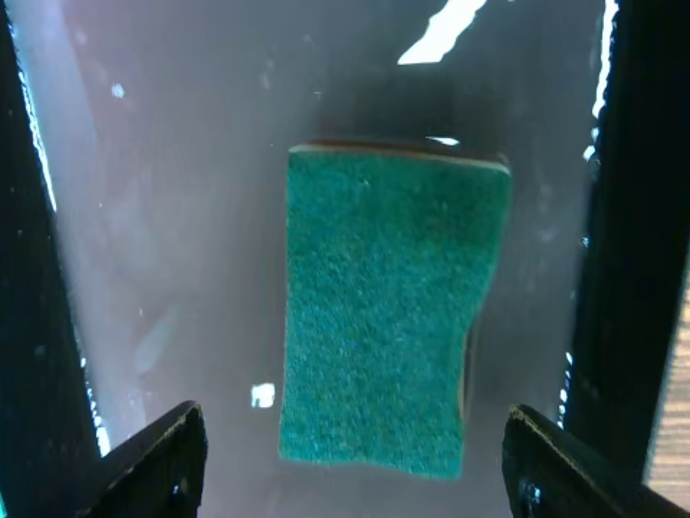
Operator: Quick one: the point at (7, 189) or the point at (217, 484), which is farther out from the camera? Return JSON.
Robot: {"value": "point at (217, 484)"}
Operator: I need the actual distance from the point at (7, 189) to the point at (614, 183), not the on-screen one. Measure in meters. A rough figure will do. Return JSON.
Robot: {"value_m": 0.18}
Operator: Give the depth of the point at (99, 75) relative to the camera. Measure in meters. A rough figure will do. Return JSON.
Robot: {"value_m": 0.14}
Operator: Between the point at (3, 377) and the point at (38, 41), what's the distance? Measure in meters. A rough figure will do. Return JSON.
Robot: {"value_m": 0.10}
Operator: What's the distance from my viewpoint to the point at (3, 377)? Measure in meters. A rough figure will do. Return JSON.
Robot: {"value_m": 0.14}
